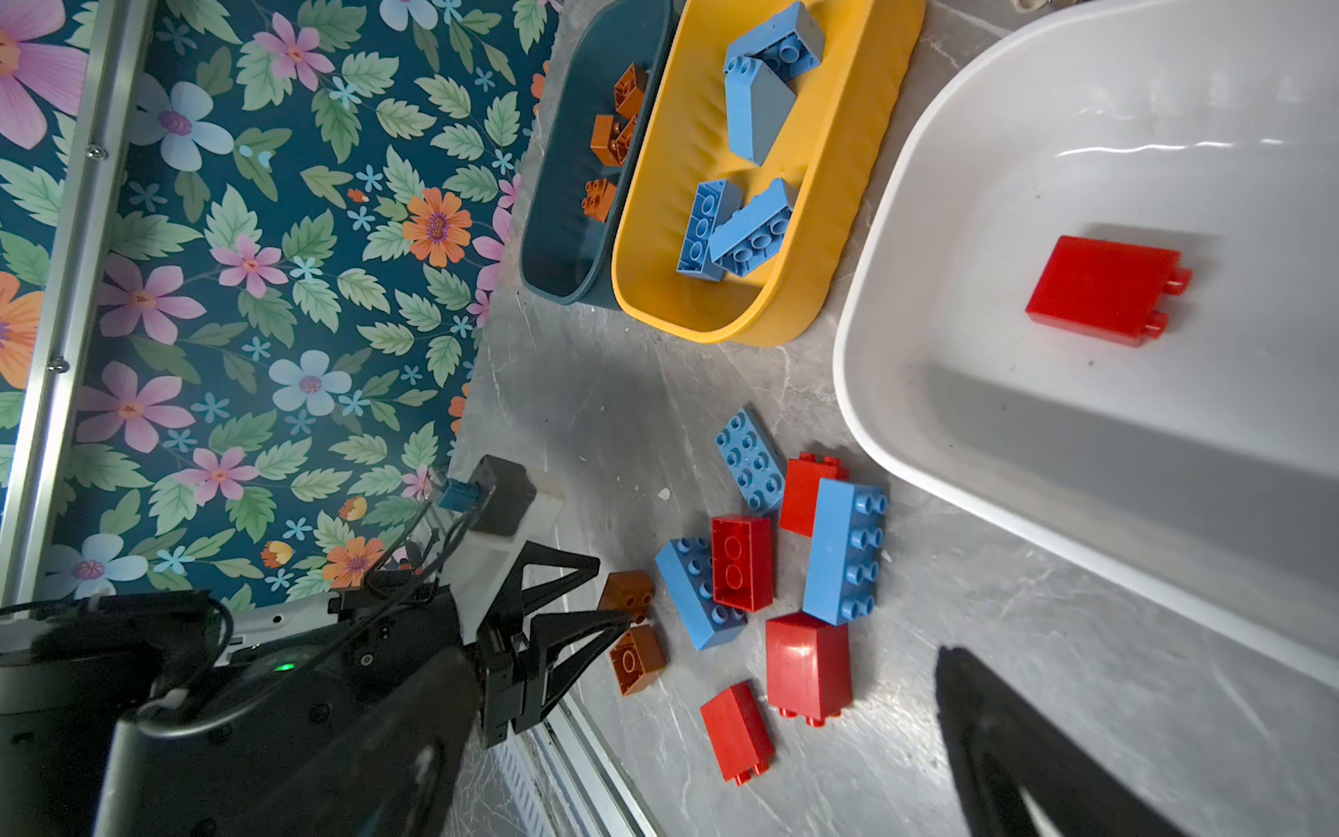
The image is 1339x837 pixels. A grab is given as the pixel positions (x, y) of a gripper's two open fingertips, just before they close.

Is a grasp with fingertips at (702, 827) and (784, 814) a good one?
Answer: No

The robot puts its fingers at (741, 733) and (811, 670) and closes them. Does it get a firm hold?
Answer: No

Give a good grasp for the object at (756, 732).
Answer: [[709, 748], [769, 687]]

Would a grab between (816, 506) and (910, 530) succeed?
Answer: Yes

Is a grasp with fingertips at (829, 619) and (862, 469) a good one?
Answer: No

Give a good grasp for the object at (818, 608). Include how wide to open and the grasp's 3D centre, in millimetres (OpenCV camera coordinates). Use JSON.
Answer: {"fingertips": [[808, 511], [918, 538]], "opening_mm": 60, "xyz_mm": [89, 57, 247]}

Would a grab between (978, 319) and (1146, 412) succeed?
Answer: No

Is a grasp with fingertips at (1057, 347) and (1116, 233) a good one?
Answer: Yes

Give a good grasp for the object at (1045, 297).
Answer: [[1073, 363], [1144, 225]]

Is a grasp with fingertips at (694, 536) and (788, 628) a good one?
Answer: No

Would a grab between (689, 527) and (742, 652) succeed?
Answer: Yes

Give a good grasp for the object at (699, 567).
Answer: [[728, 502], [745, 658]]

